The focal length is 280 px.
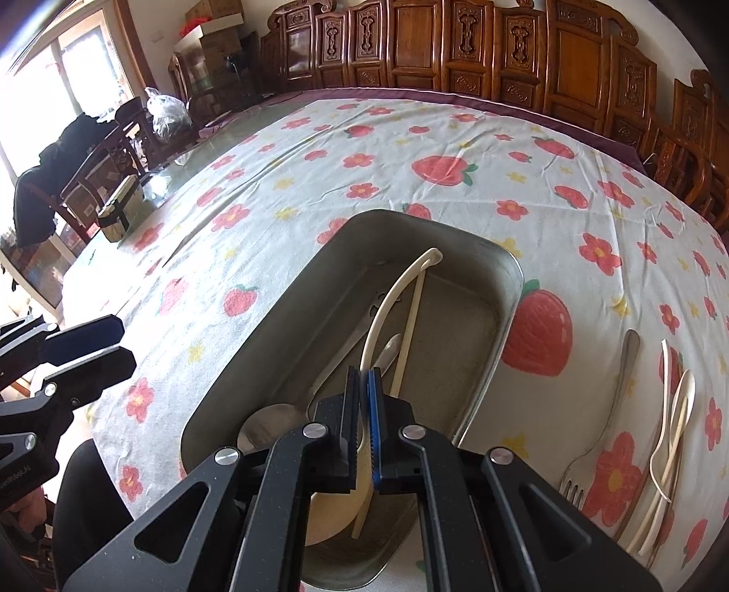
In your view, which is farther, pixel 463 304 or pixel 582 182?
pixel 582 182

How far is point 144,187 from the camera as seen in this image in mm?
519

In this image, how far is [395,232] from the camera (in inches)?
7.77

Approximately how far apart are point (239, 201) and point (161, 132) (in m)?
1.56

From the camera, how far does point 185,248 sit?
0.30 metres

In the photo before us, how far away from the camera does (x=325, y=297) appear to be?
197 mm

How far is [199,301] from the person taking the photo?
0.796 ft

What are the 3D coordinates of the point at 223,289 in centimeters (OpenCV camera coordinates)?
(-13.4, -1.7, 24.6)

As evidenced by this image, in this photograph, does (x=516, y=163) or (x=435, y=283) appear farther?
(x=516, y=163)

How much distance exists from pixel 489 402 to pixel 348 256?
14.0 cm

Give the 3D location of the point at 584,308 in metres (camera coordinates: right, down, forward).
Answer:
(0.183, 0.001, 0.179)

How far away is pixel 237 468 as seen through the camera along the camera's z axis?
6.3 cm

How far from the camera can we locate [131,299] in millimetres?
269

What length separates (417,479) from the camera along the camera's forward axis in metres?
0.07

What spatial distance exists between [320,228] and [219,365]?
0.527 ft

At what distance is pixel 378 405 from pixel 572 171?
43.1cm

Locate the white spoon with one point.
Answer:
(387,301)

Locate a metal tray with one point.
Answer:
[497,337]
